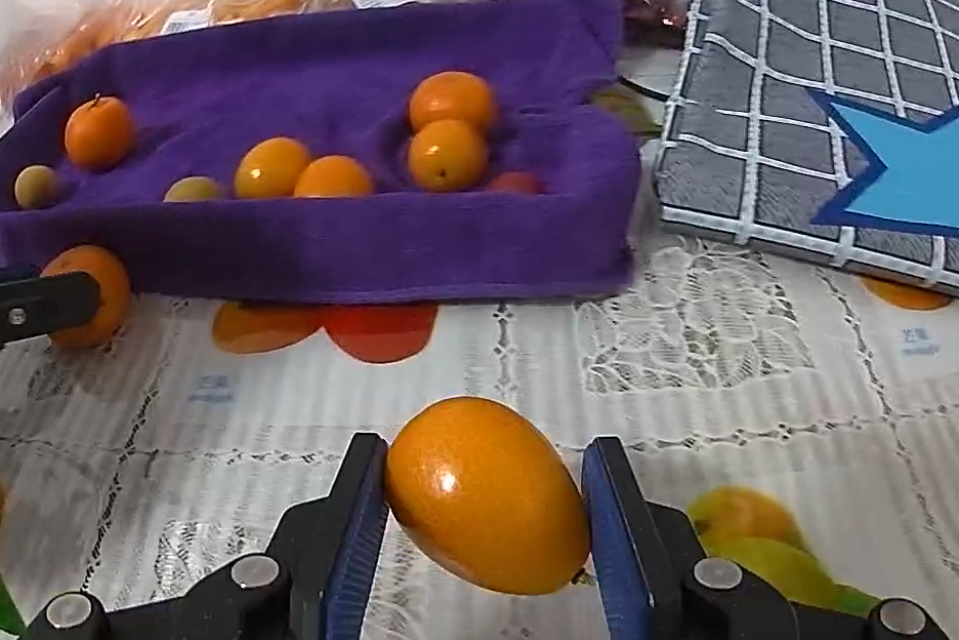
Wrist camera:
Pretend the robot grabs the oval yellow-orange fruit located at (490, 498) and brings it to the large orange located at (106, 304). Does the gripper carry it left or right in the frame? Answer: left
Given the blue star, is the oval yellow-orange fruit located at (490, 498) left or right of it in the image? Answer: left
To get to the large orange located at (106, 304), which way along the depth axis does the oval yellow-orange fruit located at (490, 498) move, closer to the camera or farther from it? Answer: farther
